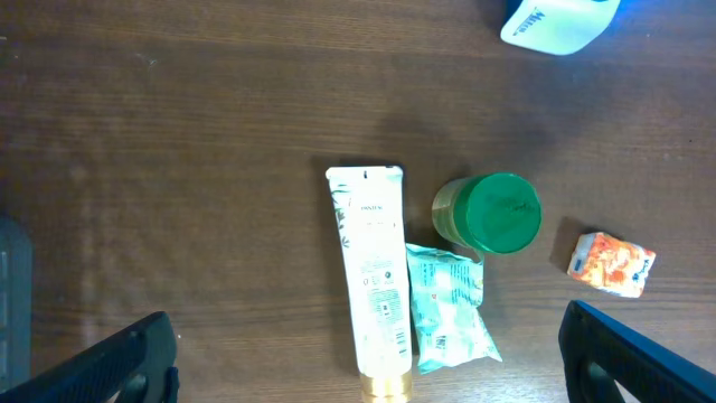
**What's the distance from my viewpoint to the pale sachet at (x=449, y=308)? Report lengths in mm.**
332 millimeters

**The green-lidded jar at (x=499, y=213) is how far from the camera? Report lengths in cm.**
29.0 centimeters

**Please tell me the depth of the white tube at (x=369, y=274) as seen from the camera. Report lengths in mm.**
326 millimeters

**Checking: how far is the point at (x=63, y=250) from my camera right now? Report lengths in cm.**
32.4 centimeters

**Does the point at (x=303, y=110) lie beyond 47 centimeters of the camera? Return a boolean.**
false

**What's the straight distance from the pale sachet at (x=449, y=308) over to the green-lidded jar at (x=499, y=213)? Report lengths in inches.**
4.0 inches

